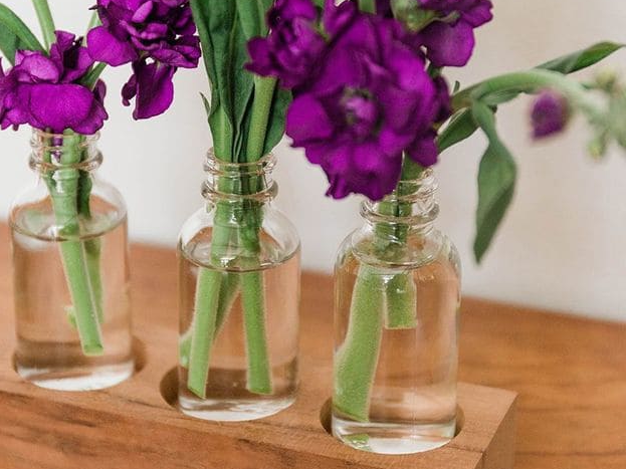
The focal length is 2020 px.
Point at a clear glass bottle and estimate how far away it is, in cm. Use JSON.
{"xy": [396, 327], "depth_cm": 64.5}
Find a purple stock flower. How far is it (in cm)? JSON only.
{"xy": [368, 107], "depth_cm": 56.1}
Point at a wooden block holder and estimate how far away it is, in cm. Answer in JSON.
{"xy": [241, 456], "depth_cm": 66.6}
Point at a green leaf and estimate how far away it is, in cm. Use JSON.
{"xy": [210, 0], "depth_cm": 63.6}
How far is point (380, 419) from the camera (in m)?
0.658
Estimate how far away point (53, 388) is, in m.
0.702
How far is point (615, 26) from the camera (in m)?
0.778
